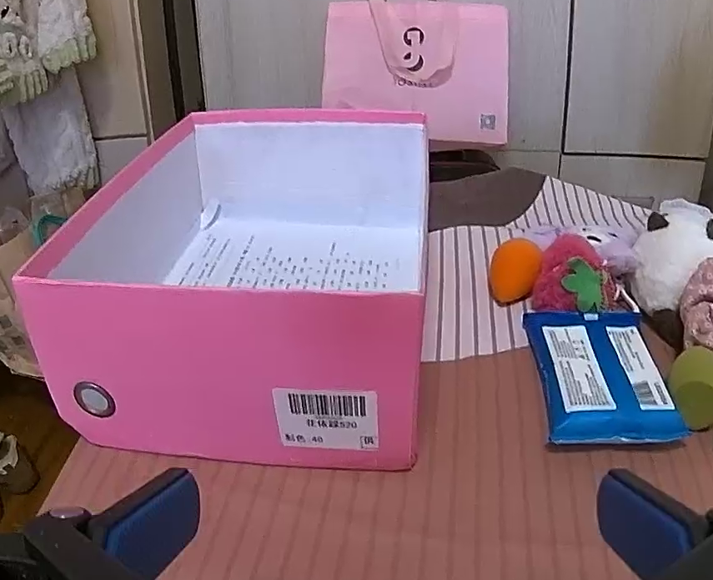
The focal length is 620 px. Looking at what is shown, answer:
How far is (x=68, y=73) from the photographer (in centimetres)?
116.9

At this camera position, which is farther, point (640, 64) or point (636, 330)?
point (640, 64)

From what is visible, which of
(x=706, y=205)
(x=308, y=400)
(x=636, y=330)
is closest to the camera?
(x=308, y=400)

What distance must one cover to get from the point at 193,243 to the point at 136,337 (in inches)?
10.21

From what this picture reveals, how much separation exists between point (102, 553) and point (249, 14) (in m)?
1.14

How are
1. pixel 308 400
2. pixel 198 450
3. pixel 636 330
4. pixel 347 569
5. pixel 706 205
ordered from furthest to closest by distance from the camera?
pixel 706 205
pixel 636 330
pixel 198 450
pixel 308 400
pixel 347 569

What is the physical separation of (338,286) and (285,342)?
200mm

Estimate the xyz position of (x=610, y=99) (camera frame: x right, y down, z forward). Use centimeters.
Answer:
(50.1, -38.7, 113.1)

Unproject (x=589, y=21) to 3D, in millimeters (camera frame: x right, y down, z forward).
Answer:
(434, -520, 1052)

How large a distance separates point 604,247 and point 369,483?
0.26 meters

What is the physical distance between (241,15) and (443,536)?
104.3 cm

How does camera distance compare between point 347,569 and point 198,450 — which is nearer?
point 347,569

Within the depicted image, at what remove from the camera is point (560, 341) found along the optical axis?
0.38 metres

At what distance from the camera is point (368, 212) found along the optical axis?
0.54 m

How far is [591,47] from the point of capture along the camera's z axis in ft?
3.54

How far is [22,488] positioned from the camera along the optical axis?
3.698ft

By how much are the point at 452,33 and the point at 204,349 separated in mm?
883

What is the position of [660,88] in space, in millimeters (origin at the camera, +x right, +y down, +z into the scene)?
(610, -419, 1113)

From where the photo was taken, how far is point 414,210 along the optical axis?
53.2 centimetres

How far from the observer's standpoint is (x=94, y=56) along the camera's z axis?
3.637 ft

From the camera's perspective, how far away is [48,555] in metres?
0.08

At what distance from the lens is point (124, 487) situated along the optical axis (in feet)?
1.01

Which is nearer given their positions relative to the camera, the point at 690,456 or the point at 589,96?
the point at 690,456
